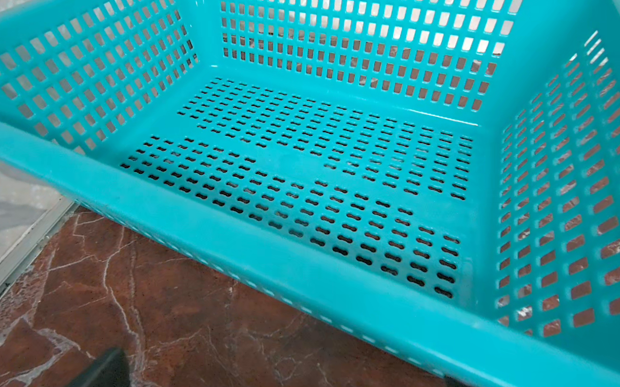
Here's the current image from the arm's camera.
Input: Need the farther of the spot at (321, 128) and the spot at (195, 373) from the camera.
Output: The spot at (321, 128)
Input: What distance separates the spot at (31, 287) from the spot at (195, 373)?
Output: 123 mm
Input: Checking: how far is the spot at (536, 47) from the spot at (392, 119)?
Output: 103 mm
Input: Tell me the distance from the camera to the spot at (536, 47).
Output: 221 mm
Input: What distance is there between the spot at (571, 264) and the spot at (552, 250)?
Output: 15 mm
